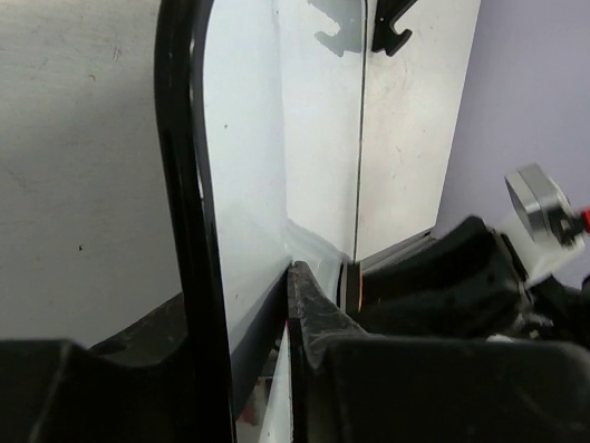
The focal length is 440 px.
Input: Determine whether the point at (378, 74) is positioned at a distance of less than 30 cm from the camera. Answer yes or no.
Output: no
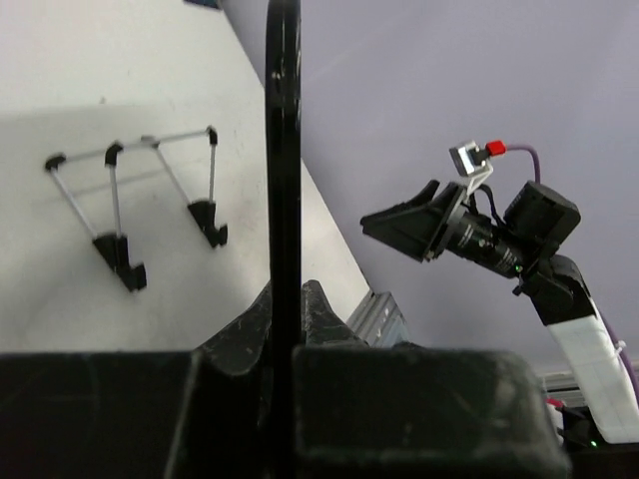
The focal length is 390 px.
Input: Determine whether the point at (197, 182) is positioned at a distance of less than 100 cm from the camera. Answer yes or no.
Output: yes
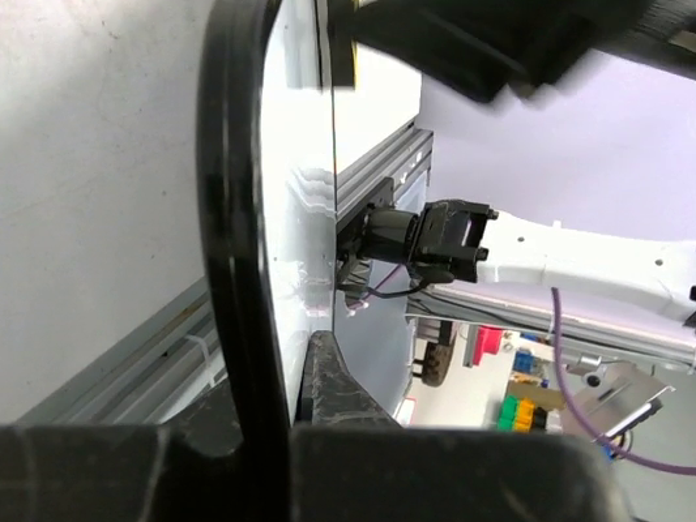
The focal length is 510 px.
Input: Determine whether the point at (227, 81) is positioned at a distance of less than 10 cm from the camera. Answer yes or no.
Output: yes
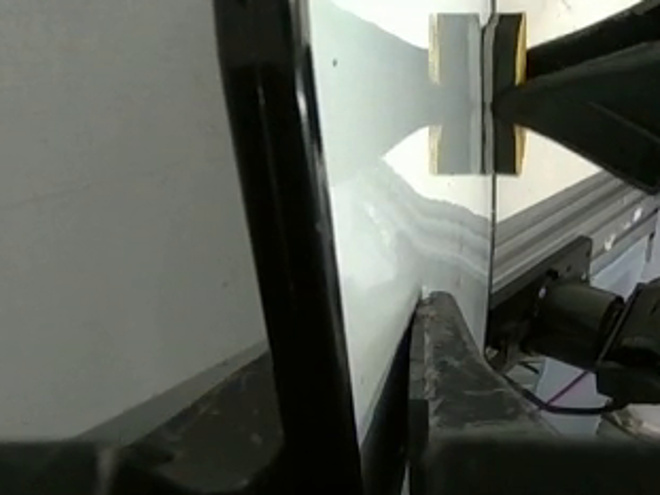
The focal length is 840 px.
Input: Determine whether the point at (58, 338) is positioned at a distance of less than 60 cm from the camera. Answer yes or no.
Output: yes
